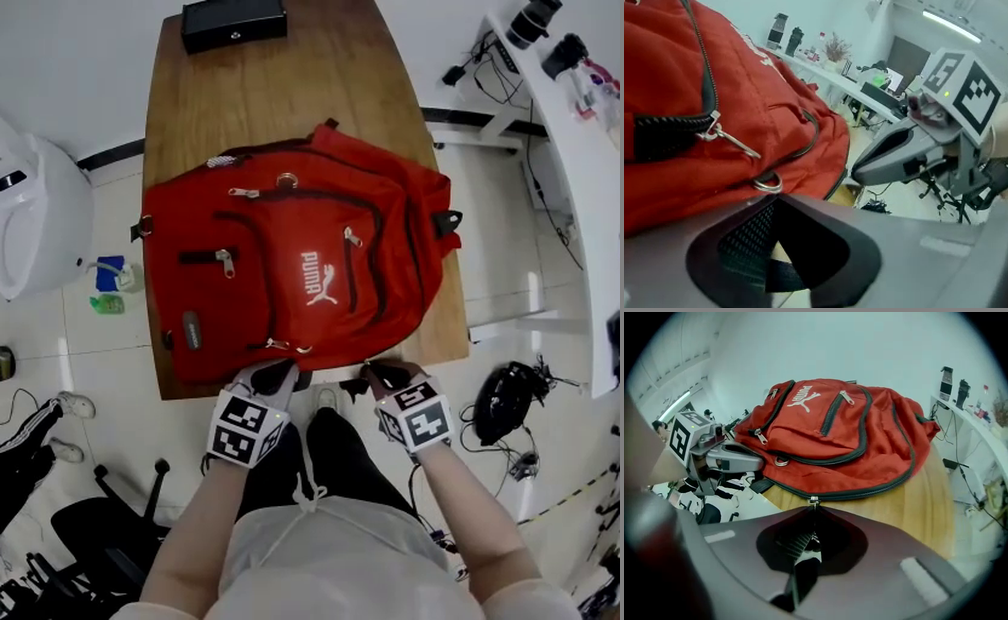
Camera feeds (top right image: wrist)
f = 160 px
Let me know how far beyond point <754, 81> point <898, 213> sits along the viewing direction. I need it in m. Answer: 1.641 metres
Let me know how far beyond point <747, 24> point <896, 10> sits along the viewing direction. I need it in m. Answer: 2.146 metres
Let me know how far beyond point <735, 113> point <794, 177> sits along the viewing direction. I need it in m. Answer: 0.078 metres
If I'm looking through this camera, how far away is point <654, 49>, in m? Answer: 0.037 metres
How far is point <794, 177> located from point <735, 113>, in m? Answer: 0.096 metres
